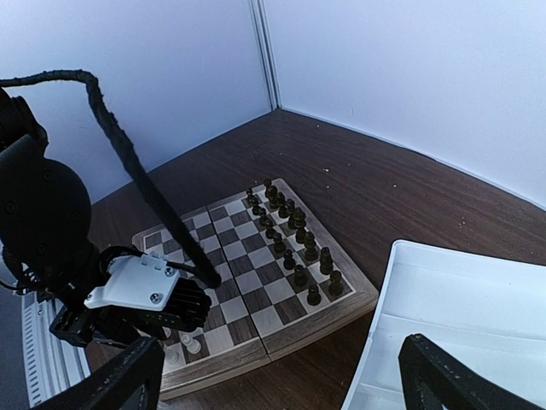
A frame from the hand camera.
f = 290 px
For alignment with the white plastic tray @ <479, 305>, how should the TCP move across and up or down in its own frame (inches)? 9.7 inches right; 5.6 inches down
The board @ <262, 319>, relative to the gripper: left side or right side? left
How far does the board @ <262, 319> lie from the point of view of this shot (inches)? 12.1 inches
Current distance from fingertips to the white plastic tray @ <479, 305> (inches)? 12.6 inches
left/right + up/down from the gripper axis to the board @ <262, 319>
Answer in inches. 0.7 inches left; 6.2 inches down
